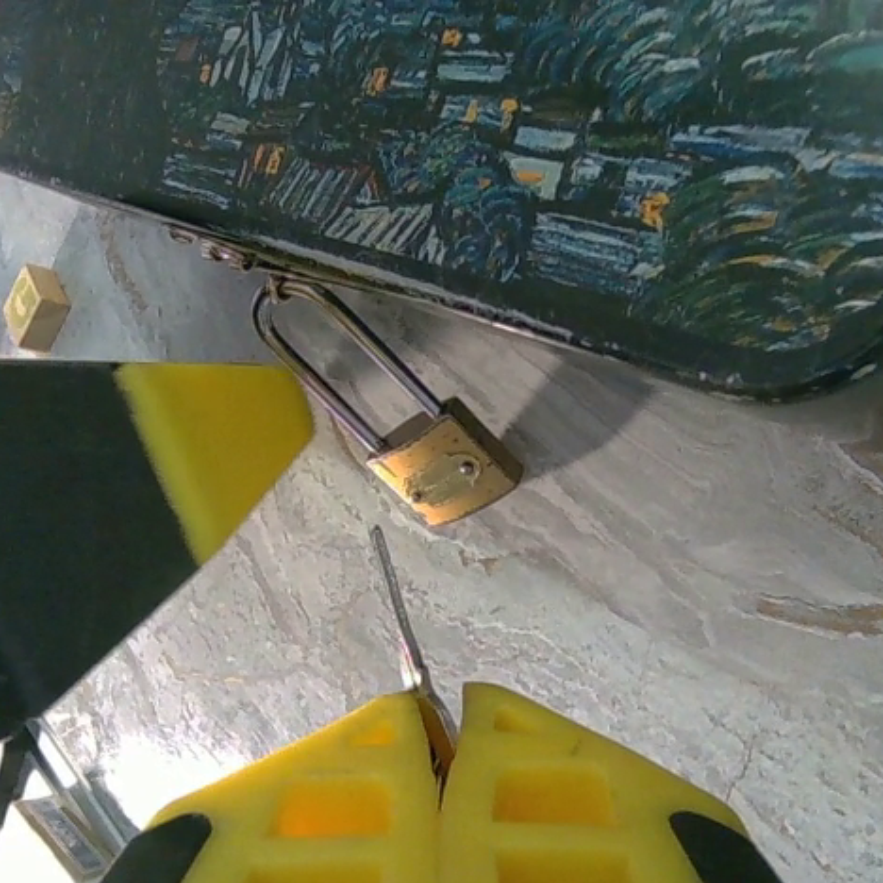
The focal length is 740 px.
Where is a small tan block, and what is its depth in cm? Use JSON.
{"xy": [38, 306], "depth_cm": 33.7}
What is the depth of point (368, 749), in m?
0.076
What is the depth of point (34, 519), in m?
0.112
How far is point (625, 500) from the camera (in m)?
0.167
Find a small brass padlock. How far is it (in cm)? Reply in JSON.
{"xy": [444, 463], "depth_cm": 17.4}
